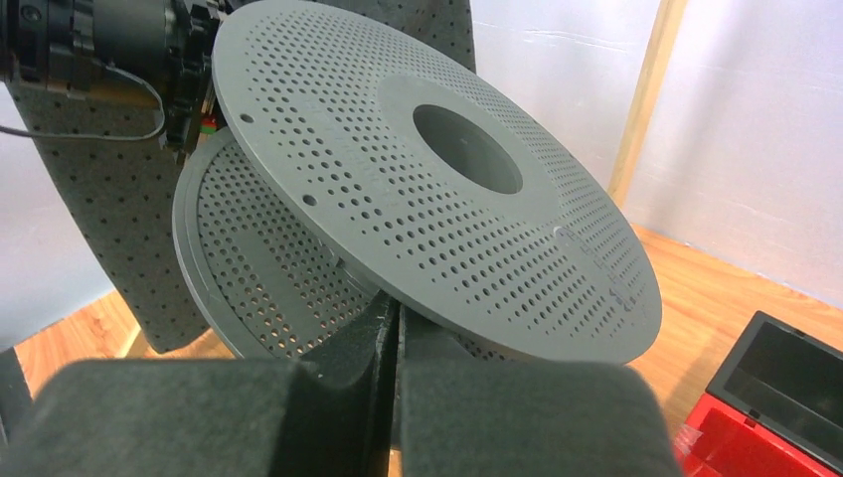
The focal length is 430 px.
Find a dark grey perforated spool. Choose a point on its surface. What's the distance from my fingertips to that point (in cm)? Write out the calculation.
Where the fingertips would meet: pixel (400, 292), depth ≈ 14.9 cm
Dark grey perforated spool: pixel (440, 191), depth ≈ 13.8 cm
Ahead = object depth - fingertip depth = 13.8 - 14.9 = -1.1 cm
Right of the fingertips ≈ 1.3 cm
Down from the fingertips ≈ -3.4 cm
Distance = √(ahead² + right² + down²) = √((-1.1)² + 1.3² + (-3.4)²) = 3.8 cm
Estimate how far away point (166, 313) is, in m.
0.417
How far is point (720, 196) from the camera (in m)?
0.529
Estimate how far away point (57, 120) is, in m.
0.302
